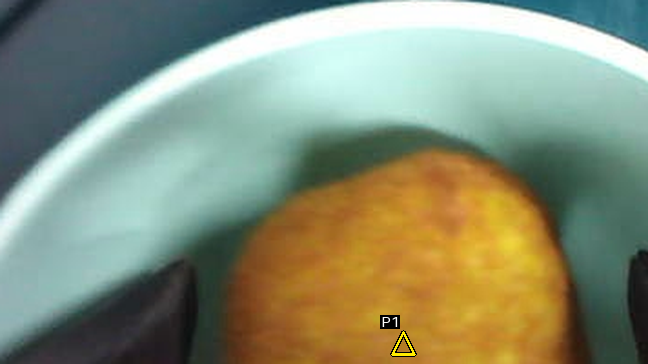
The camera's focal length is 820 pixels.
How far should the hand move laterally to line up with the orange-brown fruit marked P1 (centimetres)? Around 0.3cm left.
